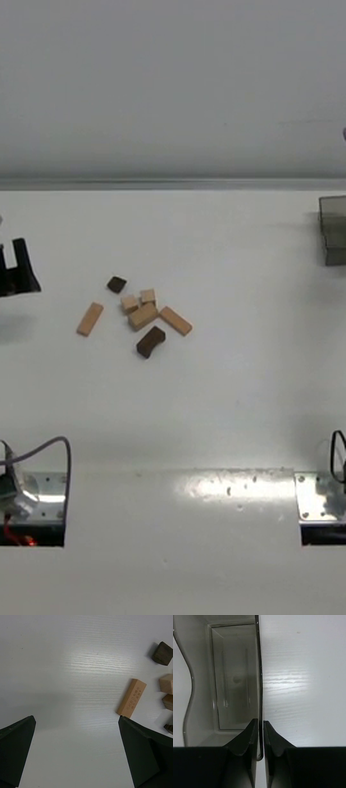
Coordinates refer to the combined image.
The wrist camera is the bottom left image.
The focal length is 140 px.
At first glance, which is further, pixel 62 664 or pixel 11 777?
pixel 62 664

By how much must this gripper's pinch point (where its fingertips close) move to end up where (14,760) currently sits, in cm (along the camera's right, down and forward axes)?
(-4.4, 2.6, -4.4)

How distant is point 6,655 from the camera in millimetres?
199

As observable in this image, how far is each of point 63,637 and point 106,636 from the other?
70 millimetres

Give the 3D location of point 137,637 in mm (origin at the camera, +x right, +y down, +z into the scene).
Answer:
(91, -113, 251)

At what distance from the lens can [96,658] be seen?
0.239m

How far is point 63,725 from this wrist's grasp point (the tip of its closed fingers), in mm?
112

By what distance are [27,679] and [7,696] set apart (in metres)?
0.040

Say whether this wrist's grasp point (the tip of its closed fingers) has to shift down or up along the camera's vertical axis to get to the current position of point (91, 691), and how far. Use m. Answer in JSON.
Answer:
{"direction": "up", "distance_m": 0.036}

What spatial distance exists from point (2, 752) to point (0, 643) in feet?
0.551

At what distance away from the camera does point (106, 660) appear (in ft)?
0.806

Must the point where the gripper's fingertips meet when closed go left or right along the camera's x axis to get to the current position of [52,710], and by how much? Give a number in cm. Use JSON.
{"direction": "left", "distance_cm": 4.7}

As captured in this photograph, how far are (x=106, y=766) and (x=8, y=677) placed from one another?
0.261 m

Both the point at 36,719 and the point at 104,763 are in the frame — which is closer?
the point at 36,719

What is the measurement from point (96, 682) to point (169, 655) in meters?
0.145

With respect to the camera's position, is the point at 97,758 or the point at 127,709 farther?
the point at 97,758

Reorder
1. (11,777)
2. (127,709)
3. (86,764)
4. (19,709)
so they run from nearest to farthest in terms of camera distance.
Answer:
(11,777)
(19,709)
(127,709)
(86,764)

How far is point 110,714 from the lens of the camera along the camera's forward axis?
0.907ft

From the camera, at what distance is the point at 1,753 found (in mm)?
89

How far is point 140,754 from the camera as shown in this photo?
9.6 cm

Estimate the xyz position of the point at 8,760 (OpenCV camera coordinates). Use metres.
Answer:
(-0.055, 0.042, 0.096)

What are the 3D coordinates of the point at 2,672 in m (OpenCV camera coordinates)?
(-0.124, -0.043, 0.203)

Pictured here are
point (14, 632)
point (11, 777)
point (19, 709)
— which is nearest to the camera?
point (11, 777)

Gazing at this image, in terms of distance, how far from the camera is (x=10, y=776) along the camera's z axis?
0.325 ft

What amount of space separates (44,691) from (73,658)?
70mm

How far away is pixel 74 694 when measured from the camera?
24.4 centimetres

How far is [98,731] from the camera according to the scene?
0.915 feet
